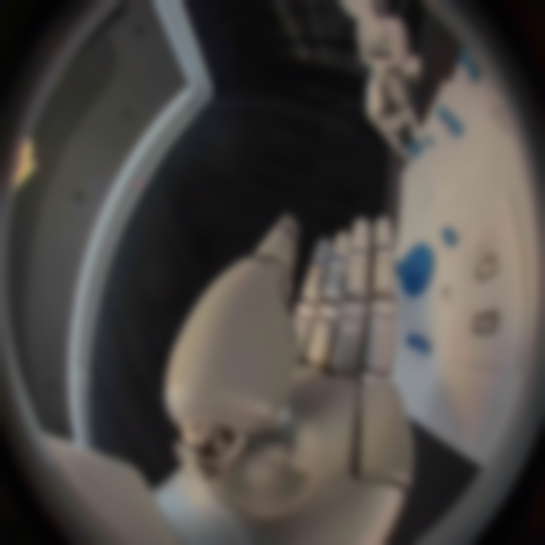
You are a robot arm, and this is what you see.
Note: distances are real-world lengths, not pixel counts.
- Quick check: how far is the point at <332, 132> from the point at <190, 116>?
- 1279 millimetres
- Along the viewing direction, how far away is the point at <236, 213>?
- 720 millimetres
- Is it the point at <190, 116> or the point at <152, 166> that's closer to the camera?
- the point at <152, 166>
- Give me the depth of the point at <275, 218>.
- 697 millimetres
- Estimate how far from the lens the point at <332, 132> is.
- 820 millimetres
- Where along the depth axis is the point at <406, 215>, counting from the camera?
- 196 millimetres
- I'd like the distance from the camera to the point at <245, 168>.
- 792 millimetres
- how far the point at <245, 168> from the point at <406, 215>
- 812 millimetres
